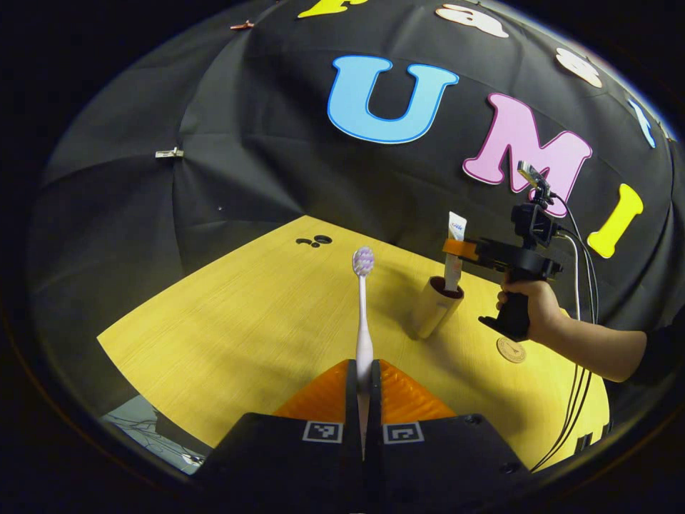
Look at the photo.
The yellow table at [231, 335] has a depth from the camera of 28.7 centimeters.
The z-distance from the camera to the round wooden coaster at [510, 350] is 35.6 centimeters.
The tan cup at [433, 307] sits 33.9 centimeters from the camera.
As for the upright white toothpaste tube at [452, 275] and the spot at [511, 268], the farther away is the upright white toothpaste tube at [452, 275].
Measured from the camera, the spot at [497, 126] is 37.6 centimeters away.
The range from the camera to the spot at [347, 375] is 10.7 centimeters.
